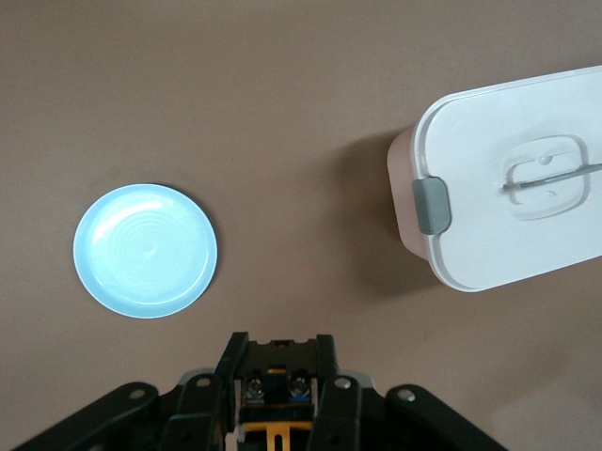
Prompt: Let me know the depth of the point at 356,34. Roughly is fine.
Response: 53 cm

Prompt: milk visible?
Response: no

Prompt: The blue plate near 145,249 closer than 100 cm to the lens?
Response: yes

